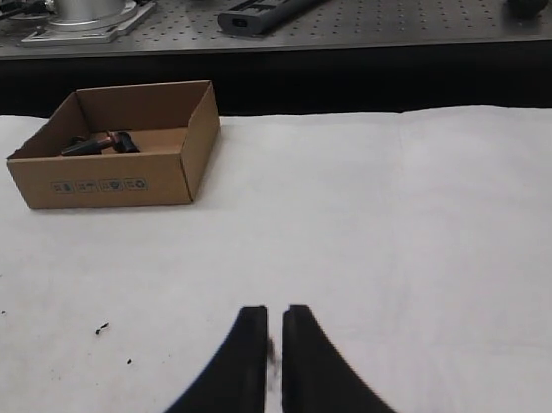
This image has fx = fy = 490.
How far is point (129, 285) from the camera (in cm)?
34.3
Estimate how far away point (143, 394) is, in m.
0.272
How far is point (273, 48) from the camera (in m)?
0.529
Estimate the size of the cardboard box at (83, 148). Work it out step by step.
Physical span: about 17.1 cm
Endpoints: (13, 153), (213, 141)
Span in the image = sqrt((213 - 13)^2 + (153 - 141)^2) = 200 px
